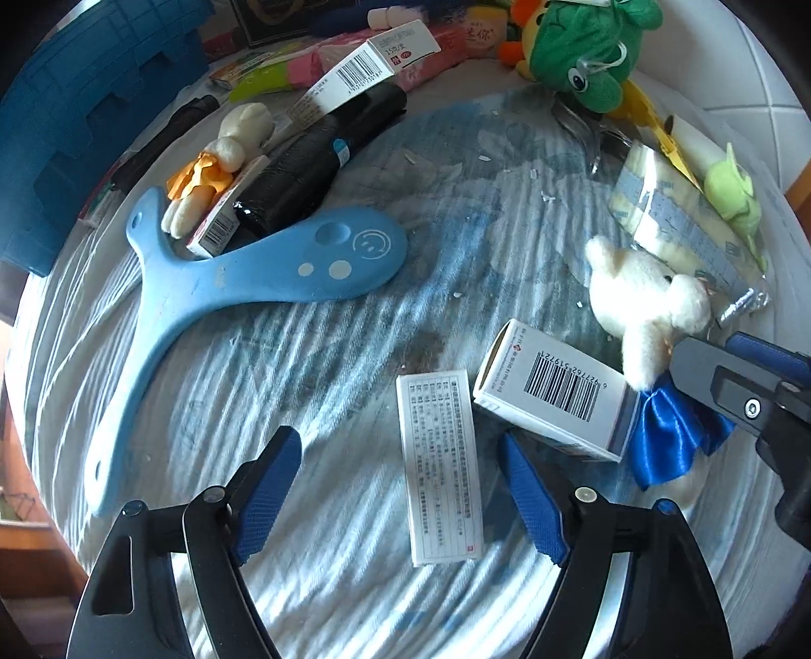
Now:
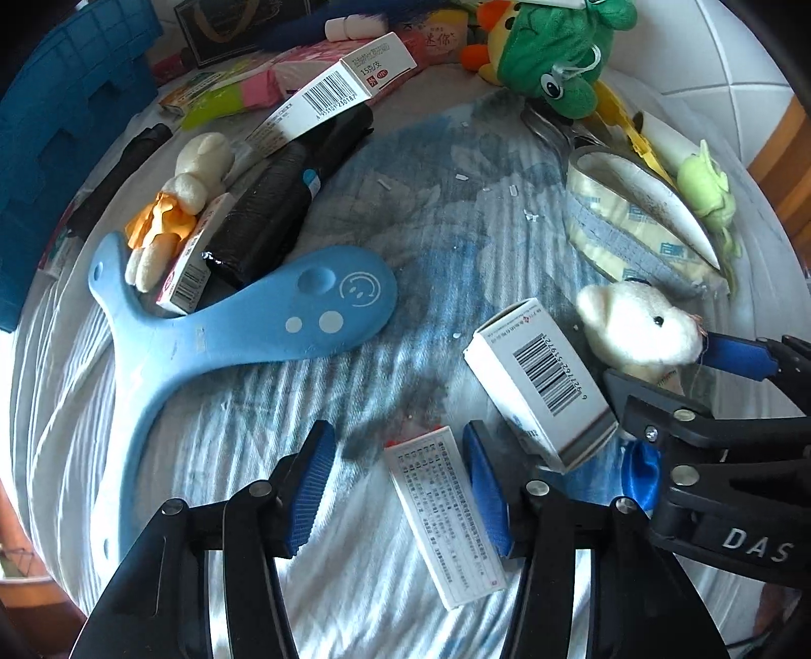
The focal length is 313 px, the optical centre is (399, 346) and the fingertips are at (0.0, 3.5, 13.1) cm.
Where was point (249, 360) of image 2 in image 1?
[261, 298]
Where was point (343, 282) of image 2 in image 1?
[357, 236]
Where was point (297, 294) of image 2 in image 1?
[313, 244]
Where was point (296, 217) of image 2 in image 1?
[323, 179]
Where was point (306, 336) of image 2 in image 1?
[315, 280]
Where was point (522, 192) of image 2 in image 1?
[542, 176]
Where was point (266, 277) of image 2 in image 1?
[288, 228]
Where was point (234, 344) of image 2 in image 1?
[250, 284]
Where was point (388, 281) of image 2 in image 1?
[399, 239]
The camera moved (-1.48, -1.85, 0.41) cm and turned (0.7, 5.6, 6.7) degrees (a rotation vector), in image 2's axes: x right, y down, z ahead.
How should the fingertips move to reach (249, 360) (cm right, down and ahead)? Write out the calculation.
Match in image 1: (261, 298)
Lens distortion: too large to triangulate
Depth by eye: about 12.5 cm
Right of the camera: about -6.5 cm
Down from the camera: about 0.6 cm
From the fingertips = (right, down, depth) - fingertips = (-6.5, 0.6, 12.5) - (0.0, 3.5, 13.1) = (-6.5, -2.9, -0.6) cm
Would closing now pinch that exact spot? no
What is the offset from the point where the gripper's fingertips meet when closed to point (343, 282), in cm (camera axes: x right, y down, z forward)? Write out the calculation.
Match in image 1: (357, 236)
Lens distortion: too large to triangulate
Depth by eye: about 13.6 cm
Right of the camera = (x - centre x) * depth / focal length = (343 - 399) * 13.6 / 313 = -2.4 cm
Down from the camera = (y - centre y) * depth / focal length = (282 - 346) * 13.6 / 313 = -2.8 cm
From the fingertips = (right, down, depth) - fingertips = (-2.4, -2.8, 13.6) - (0.0, 3.5, 13.1) = (-2.4, -6.3, 0.5) cm
Would closing now pinch that exact spot? no
